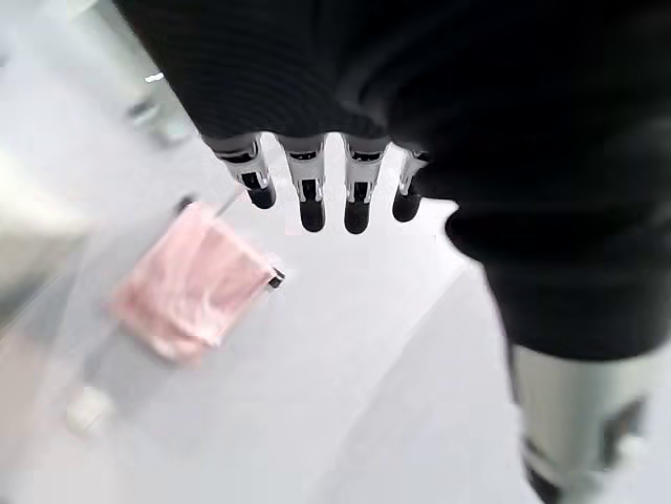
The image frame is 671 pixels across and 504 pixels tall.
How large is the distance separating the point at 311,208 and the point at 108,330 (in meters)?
0.80

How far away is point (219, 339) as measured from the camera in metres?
0.85

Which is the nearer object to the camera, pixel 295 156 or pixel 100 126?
pixel 295 156

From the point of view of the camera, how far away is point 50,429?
71.4 centimetres

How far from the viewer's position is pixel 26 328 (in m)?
0.70

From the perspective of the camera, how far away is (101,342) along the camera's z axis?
76.1 cm

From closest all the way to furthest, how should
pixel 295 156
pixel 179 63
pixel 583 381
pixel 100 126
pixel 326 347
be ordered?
pixel 179 63, pixel 583 381, pixel 295 156, pixel 100 126, pixel 326 347

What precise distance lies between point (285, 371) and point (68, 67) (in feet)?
3.03

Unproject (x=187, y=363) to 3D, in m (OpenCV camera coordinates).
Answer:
(-0.402, 0.241, 0.847)

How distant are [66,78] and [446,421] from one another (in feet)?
4.22

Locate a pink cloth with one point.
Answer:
[194,282]

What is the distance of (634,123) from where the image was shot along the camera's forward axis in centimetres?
4.9

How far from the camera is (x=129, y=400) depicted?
0.79m

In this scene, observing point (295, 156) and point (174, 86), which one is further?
point (295, 156)

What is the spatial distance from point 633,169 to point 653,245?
1.7cm

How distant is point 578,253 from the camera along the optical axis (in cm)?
6.8

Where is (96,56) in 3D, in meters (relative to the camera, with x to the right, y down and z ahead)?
(-0.589, -0.512, 0.782)

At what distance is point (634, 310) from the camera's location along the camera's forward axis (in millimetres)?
77
